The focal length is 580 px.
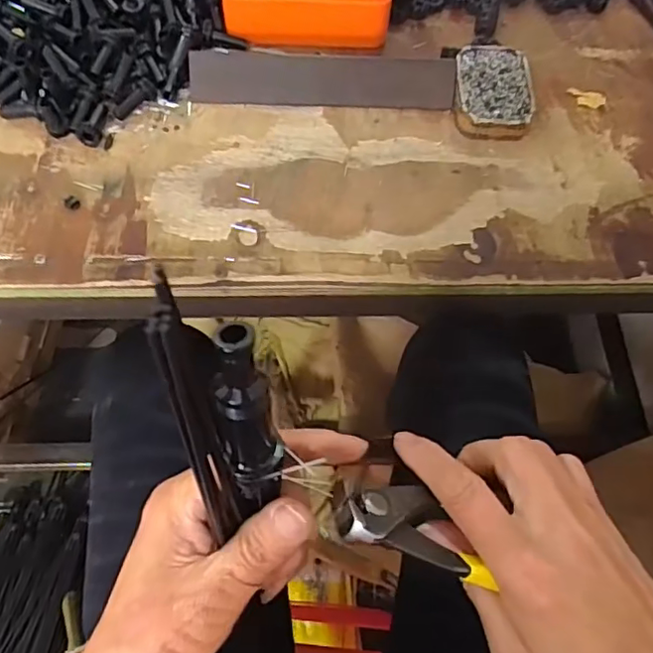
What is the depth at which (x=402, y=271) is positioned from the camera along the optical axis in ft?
1.36

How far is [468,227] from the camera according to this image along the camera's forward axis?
43.3cm

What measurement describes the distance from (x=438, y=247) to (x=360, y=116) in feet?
0.45

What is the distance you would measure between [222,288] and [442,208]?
176mm

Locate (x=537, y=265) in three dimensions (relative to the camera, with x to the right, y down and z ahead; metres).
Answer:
(0.153, -0.044, 0.420)

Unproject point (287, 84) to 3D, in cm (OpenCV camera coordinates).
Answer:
(-3.2, -19.9, 47.6)

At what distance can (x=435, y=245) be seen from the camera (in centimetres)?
42.5

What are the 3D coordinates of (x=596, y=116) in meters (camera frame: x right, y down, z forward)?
(0.226, -0.175, 0.483)

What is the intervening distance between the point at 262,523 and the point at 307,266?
0.23m

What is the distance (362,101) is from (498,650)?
1.321 feet

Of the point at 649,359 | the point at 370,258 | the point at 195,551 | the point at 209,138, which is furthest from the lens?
the point at 649,359

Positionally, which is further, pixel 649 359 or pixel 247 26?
pixel 649 359

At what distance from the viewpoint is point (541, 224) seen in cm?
43.6

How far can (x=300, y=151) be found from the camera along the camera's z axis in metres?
0.46

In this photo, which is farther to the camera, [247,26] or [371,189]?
[247,26]

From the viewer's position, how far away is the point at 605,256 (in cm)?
42.2

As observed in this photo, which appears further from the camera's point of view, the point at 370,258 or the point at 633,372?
the point at 633,372

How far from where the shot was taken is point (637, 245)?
0.43 metres

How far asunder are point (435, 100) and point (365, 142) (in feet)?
0.23

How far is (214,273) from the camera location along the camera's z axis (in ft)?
1.34

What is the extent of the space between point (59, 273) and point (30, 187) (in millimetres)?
82

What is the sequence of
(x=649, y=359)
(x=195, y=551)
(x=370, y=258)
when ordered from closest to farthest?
1. (x=195, y=551)
2. (x=370, y=258)
3. (x=649, y=359)

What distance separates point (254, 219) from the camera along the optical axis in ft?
1.41
